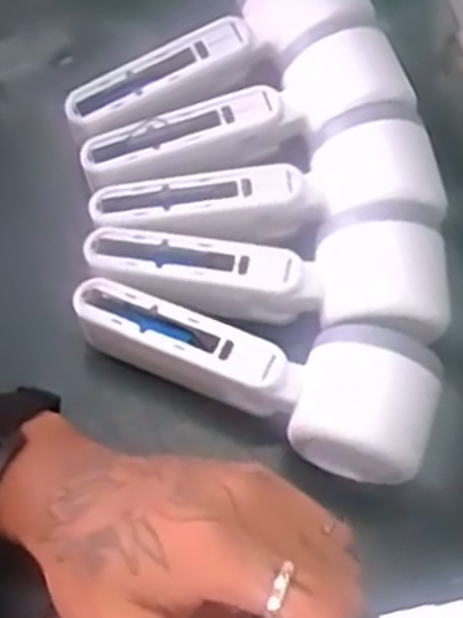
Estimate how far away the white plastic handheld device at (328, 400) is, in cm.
43.0
